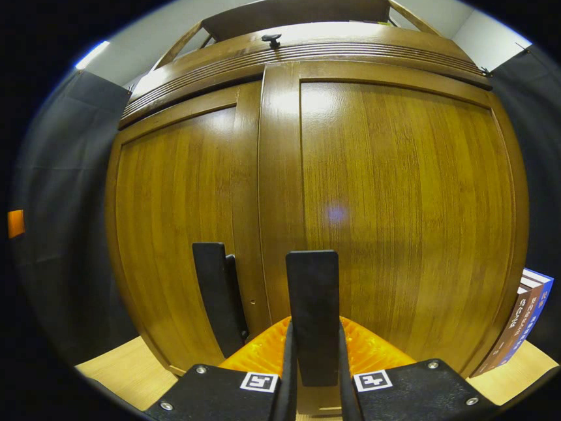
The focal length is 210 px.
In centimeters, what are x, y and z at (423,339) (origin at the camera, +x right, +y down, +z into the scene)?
(14.6, 15.6, 14.1)

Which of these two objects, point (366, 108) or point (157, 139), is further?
point (157, 139)

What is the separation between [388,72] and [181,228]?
0.903 ft

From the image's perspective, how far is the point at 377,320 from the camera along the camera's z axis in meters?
0.154

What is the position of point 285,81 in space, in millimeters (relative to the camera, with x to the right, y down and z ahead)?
(-1, -142, 167)

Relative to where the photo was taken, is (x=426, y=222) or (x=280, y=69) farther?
(x=280, y=69)

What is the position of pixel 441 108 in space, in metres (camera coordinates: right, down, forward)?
(0.149, -0.118, 0.133)

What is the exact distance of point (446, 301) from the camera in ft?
0.444

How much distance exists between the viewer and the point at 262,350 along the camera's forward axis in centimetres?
8.9

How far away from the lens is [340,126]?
0.158 metres

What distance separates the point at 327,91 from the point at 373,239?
6.14 inches

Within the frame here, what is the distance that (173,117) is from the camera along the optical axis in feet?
0.686

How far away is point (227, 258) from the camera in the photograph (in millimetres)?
173

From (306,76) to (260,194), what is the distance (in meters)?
0.137

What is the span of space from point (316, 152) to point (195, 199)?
125mm

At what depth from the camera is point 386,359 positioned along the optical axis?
64mm

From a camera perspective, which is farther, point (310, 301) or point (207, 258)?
point (207, 258)

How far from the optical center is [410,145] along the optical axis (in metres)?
0.144

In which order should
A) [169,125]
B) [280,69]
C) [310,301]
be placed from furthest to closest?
[169,125] → [280,69] → [310,301]

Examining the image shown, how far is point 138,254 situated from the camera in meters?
0.223

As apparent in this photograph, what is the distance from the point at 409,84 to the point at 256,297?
27.3 centimetres

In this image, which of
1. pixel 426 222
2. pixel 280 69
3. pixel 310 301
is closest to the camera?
pixel 310 301

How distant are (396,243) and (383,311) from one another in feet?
0.244
